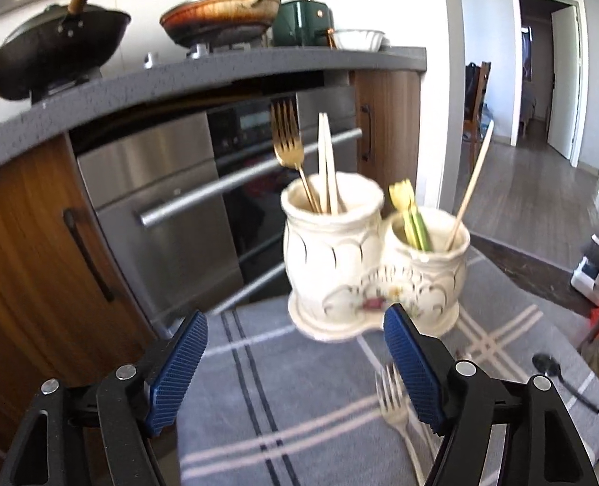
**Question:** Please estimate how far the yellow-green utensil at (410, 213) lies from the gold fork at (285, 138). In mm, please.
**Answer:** ~137 mm

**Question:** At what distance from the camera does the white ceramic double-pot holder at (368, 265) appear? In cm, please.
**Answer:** Depth: 23 cm.

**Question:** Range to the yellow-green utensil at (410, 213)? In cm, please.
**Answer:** Close to 26 cm.

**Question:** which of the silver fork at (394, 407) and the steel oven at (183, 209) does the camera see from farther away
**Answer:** The steel oven is deeper.

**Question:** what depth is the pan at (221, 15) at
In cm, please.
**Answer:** About 48 cm from the camera.

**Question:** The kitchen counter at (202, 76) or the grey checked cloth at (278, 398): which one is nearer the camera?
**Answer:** Going with the grey checked cloth.

